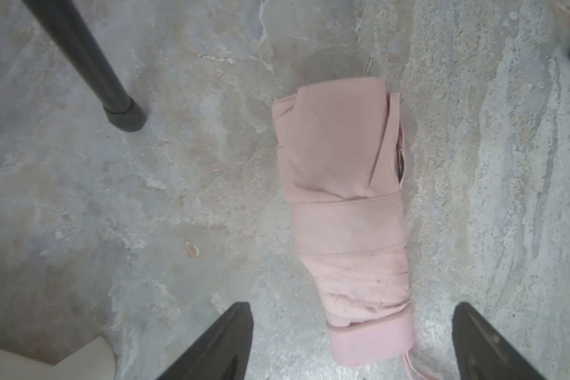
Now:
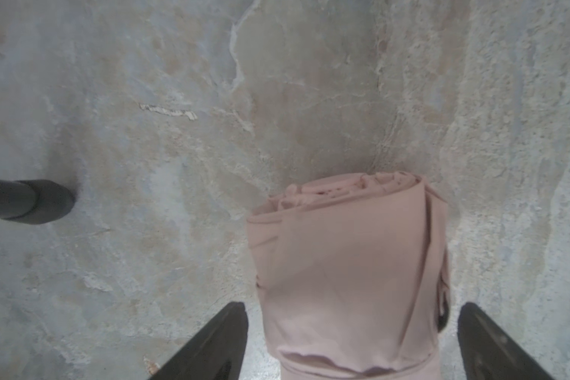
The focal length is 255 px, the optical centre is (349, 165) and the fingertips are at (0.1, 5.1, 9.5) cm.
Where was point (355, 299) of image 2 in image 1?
[342, 143]
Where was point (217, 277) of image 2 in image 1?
[244, 176]
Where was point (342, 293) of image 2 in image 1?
[334, 139]
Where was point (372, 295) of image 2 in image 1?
[353, 144]
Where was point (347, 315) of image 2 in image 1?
[337, 154]
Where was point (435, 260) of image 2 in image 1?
[393, 128]
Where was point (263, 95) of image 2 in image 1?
[280, 46]
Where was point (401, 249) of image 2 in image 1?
[369, 112]
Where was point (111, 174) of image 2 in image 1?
[172, 102]
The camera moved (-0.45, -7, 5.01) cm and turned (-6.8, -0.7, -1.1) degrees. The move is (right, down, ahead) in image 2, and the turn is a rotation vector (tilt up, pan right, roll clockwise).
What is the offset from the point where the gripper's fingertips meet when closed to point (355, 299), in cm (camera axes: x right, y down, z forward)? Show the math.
In image 1: (342, 143)
Lens distortion: small
With the camera's turn undone = (342, 143) rotated by (6.8, 0.7, 1.1) degrees = (346, 112)
Disparity in y = 112 - 299 = -187 px
Pixels from centre = 112 - 165 = -53 px
Depth = (focal length * move down - pixels from centre * move ahead) / disparity = (255 * (-7) - (-53) * 5.01) / (-187) = (-1785 - (-265.53)) / (-187) = -1519.47 / (-187) = 8.1 cm
Right of the camera ≈ 0.2 cm
Down from the camera ≈ 4.0 cm
From the fingertips = (right, down, depth) - fingertips = (0.2, 4.0, 8.1) - (0.1, 5.1, 9.5) = (0.1, -1.1, -1.4) cm
Is that point where the fingertips would close? maybe
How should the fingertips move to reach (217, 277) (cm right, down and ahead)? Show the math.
In image 1: (244, 176)
Lens distortion: small
With the camera's turn undone = (244, 176) rotated by (6.8, 0.7, 1.1) degrees = (247, 144)
Disparity in y = 144 - 277 = -133 px
Pixels from centre = 144 - 165 = -21 px
Depth = (focal length * move down - pixels from centre * move ahead) / disparity = (255 * (-7) - (-21) * 5.01) / (-133) = (-1785 - (-105.21)) / (-133) = -1679.79 / (-133) = 12.6 cm
Right of the camera ≈ -6.5 cm
Down from the camera ≈ 5.2 cm
From the fingertips = (right, down, depth) - fingertips = (-6.5, 5.2, 12.6) - (0.1, 5.1, 9.5) = (-6.6, 0.1, 3.1) cm
Is that point where the fingertips would close? no
